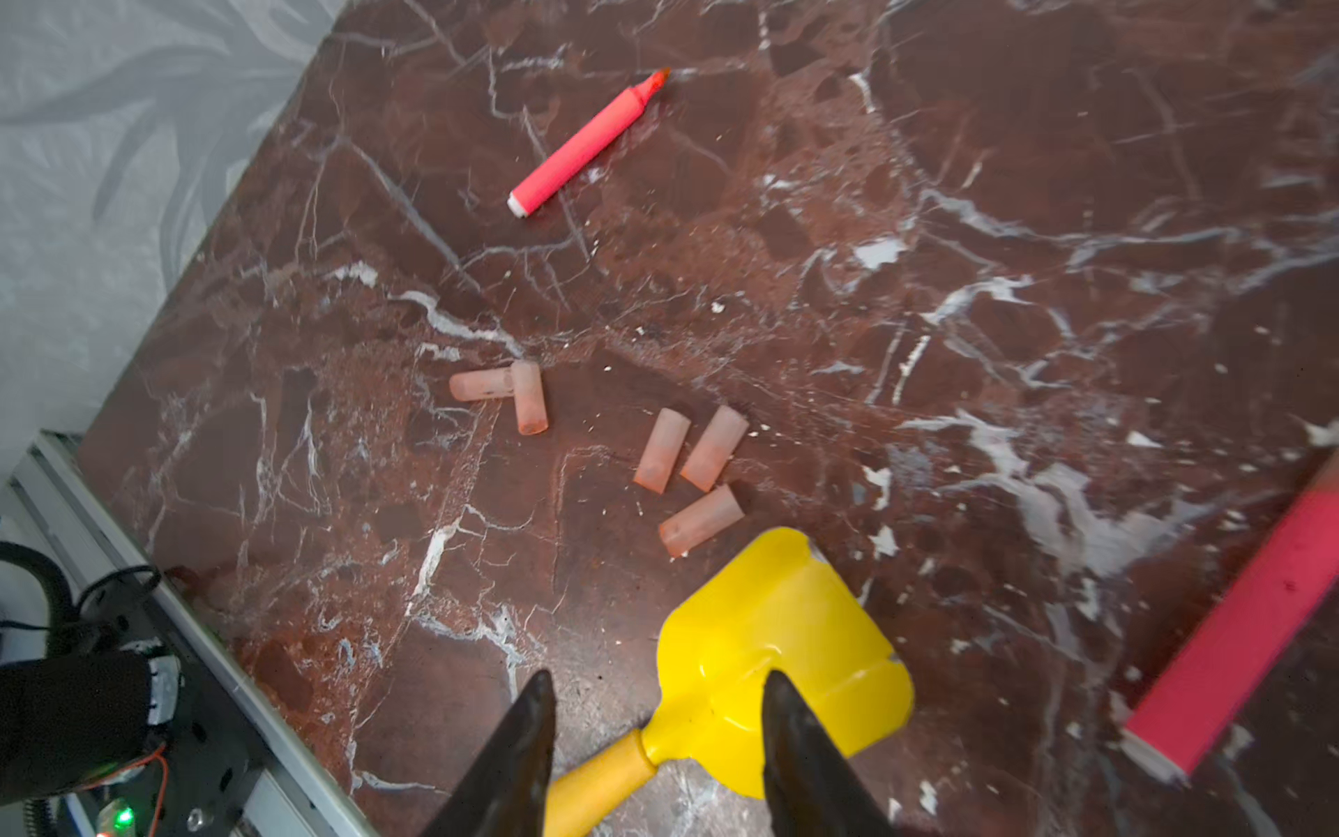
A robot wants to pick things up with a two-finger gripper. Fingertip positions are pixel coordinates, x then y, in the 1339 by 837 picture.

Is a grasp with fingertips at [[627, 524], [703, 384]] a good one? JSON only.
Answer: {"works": true}

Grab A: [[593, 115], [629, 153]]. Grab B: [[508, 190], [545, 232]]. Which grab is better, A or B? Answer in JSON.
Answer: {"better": "A", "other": "off_balance"}

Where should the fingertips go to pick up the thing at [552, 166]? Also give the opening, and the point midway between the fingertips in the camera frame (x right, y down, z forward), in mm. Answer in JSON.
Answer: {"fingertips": [[577, 124], [623, 167]], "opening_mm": 54, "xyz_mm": [-33, -163, 295]}

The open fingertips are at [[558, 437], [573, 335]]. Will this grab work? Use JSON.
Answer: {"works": false, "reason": "misses"}

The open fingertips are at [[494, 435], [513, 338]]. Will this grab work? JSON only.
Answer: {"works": true}

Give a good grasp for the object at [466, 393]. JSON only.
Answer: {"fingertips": [[501, 417], [508, 353]]}

